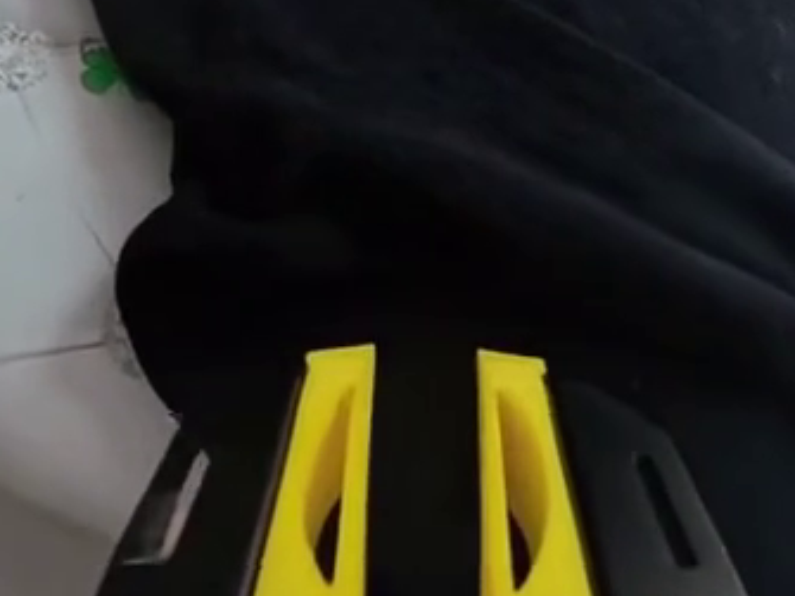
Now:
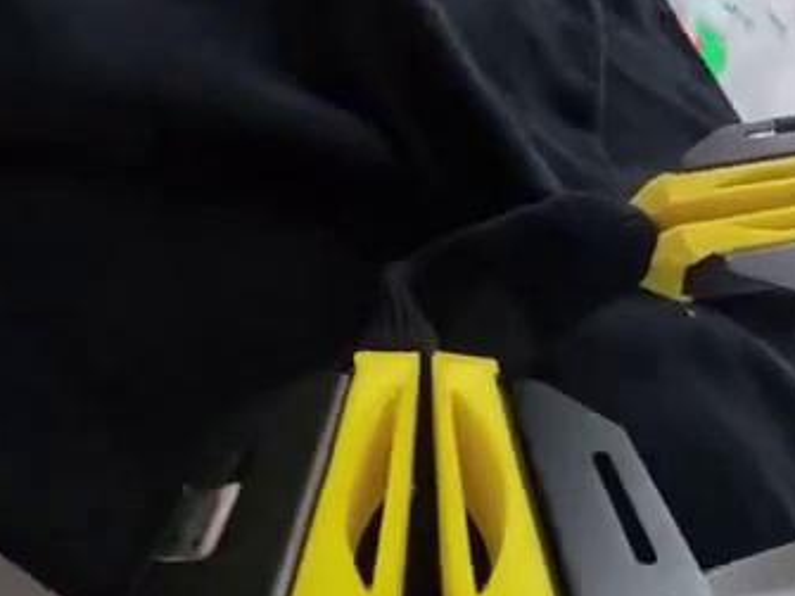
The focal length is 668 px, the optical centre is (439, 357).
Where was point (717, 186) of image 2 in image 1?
moved
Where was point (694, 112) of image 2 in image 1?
out of view
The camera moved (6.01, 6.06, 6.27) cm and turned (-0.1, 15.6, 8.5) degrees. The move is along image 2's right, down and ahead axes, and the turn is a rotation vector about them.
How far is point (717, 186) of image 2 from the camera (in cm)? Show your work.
Match in image 1: it moved, so can't triangulate
Depth by eye ~ 19.0 cm
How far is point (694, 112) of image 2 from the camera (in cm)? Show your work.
Match in image 1: out of view, so can't triangulate
Depth by eye ~ 37.7 cm
